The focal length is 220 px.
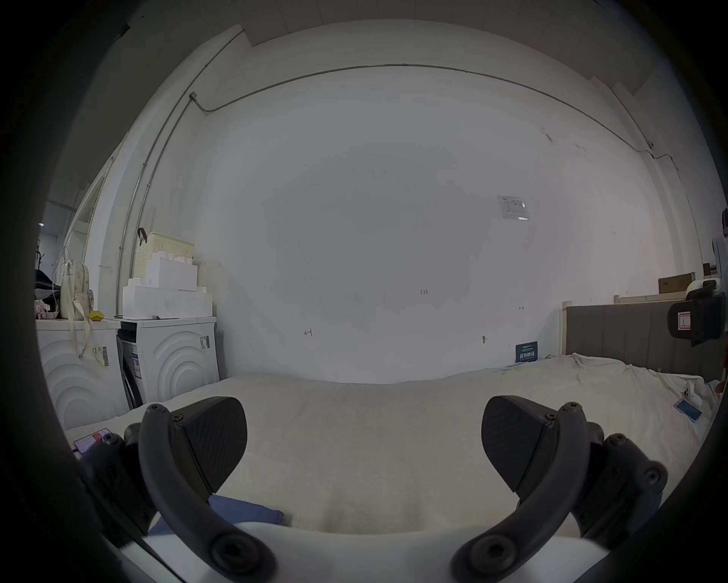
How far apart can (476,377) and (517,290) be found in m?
0.58

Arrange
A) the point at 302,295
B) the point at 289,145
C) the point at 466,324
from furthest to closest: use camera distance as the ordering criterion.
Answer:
the point at 289,145 > the point at 302,295 > the point at 466,324

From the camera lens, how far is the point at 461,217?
44.63 inches

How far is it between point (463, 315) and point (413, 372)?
407 millimetres

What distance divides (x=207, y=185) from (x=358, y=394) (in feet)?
6.30

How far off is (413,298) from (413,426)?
0.68 m

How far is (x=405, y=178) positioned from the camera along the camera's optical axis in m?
1.18

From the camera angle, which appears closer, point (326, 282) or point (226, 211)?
point (326, 282)

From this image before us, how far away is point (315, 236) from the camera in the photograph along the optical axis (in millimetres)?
1203

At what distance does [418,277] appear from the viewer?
1.13 metres

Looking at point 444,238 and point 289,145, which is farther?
point 289,145

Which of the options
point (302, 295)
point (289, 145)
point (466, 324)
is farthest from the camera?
point (289, 145)

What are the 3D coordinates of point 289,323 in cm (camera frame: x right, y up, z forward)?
(-43.2, -18.2, 117.9)

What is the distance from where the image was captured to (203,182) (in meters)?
1.36

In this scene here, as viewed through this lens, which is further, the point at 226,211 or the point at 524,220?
the point at 226,211

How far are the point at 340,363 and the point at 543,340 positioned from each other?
4.146 ft

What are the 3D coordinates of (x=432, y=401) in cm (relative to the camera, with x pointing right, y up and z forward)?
(26.7, -42.7, 74.7)

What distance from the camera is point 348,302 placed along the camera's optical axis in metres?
1.16

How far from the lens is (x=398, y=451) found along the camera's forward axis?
1.475ft

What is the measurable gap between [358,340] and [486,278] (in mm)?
799

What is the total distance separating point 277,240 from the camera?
4.026 ft

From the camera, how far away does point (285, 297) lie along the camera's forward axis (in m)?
1.19

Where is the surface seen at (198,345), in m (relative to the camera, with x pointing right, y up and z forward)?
(-0.922, -0.294, 0.939)
